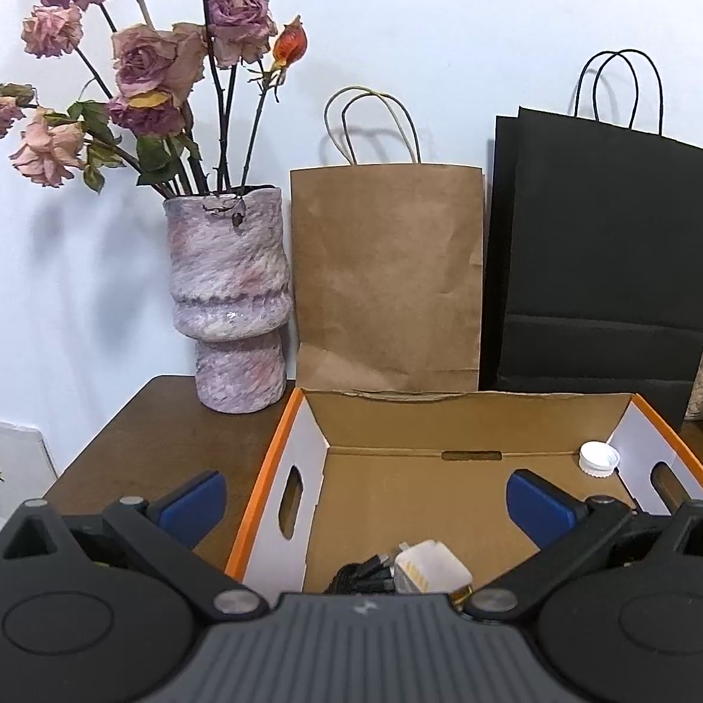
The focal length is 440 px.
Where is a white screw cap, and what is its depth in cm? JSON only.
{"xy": [598, 459], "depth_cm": 37.5}
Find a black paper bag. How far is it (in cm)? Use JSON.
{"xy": [598, 267], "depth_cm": 38.3}
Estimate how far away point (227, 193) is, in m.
0.379
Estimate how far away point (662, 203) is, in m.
0.347
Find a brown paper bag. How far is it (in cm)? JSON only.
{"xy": [387, 278], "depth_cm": 45.1}
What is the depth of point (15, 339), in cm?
60.3
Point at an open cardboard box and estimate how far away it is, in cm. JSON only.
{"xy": [429, 410], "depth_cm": 39.6}
